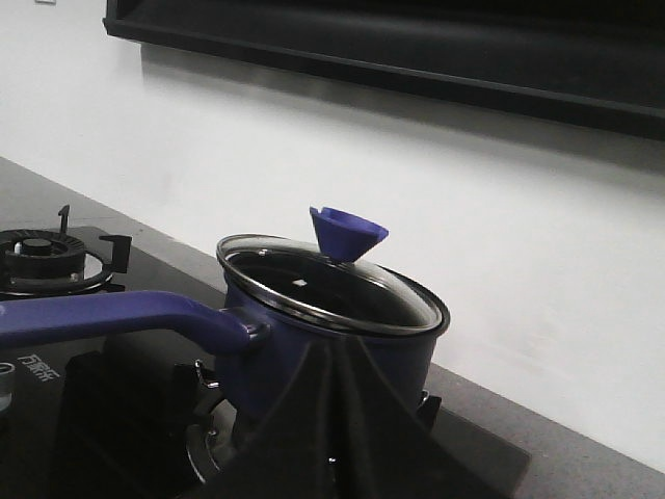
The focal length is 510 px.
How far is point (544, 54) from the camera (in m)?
0.505
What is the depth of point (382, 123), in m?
0.660
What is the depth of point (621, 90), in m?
0.472
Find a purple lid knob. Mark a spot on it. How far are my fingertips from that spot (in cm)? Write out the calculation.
Where the fingertips would meet: at (339, 377), depth ≈ 11.7 cm
Purple lid knob: at (345, 234), depth ≈ 37.2 cm
Ahead = object depth − fingertip depth = 37.2 − 11.7 = 25.5 cm
Right of the fingertips ≈ 0.6 cm
Down from the fingertips ≈ -3.5 cm
Total distance = √(ahead² + right² + down²) = √(25.5² + 0.6² + (-3.5)²) = 25.7 cm
